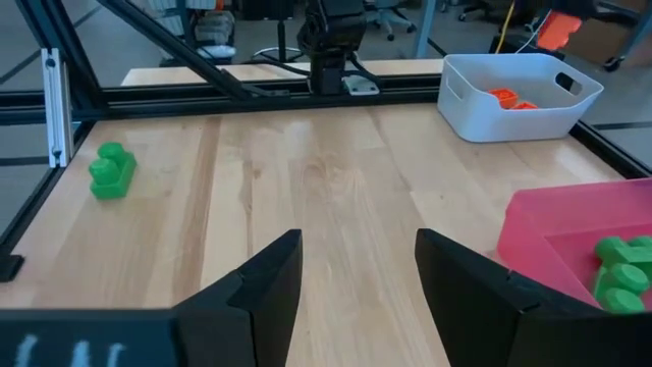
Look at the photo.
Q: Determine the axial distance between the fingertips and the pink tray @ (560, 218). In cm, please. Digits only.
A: 20.2
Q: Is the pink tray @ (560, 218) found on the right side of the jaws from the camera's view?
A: Yes
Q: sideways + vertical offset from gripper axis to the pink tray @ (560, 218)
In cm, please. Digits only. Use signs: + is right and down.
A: 22.4, 9.1
